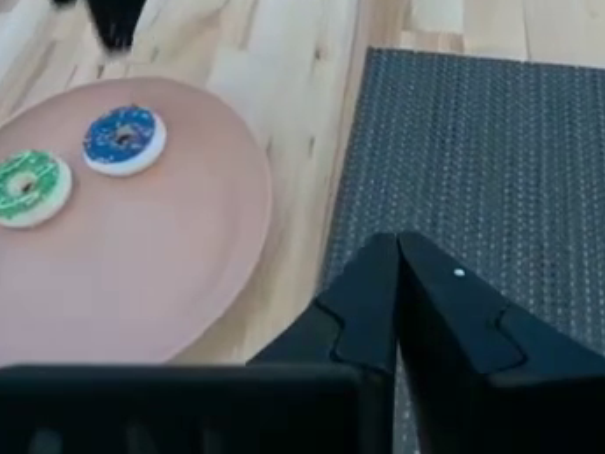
Q: Is the pixel column number of the green donut at pixel [21, 181] higher than that of the image's centre column?
A: no
Q: After trading the spots of the blue donut at pixel [120, 135] and the green donut at pixel [21, 181], which way would the blue donut at pixel [120, 135] have moved in the picture, right or left?
A: left
